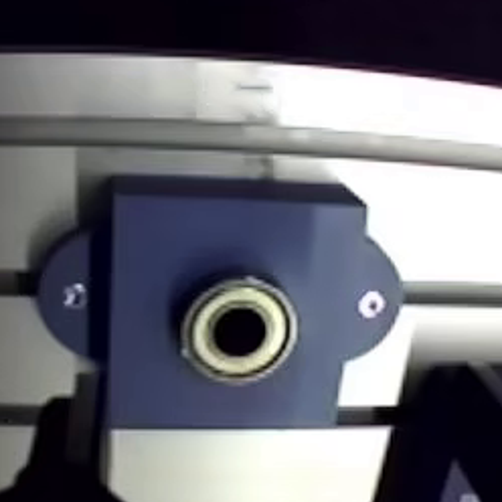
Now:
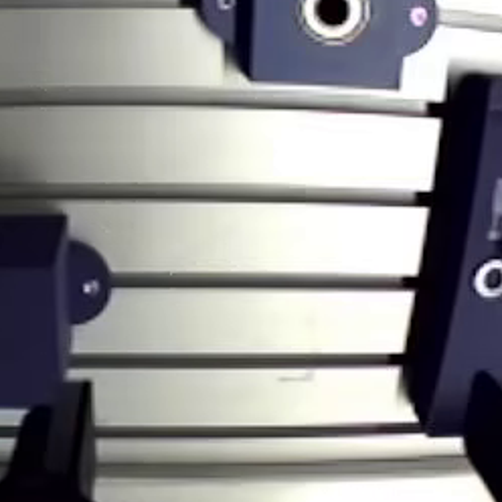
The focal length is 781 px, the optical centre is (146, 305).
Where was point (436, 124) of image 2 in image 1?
[383, 433]
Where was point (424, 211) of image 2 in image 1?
out of view
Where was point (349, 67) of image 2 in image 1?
[261, 407]
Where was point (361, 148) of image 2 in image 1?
[276, 470]
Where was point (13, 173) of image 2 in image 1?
out of view
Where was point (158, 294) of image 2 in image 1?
out of view
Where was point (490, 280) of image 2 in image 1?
out of view
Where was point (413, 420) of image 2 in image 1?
out of view
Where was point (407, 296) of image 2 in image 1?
out of view
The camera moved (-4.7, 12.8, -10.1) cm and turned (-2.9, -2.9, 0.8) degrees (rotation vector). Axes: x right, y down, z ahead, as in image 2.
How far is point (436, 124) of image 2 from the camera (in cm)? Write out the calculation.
Same point in image 1: (383, 433)
Lens distortion: too large to triangulate
Estimated depth ≈ 38.1 cm
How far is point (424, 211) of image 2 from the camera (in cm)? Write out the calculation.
Same point in image 1: out of view, so can't triangulate
Estimated depth ≈ 40.3 cm
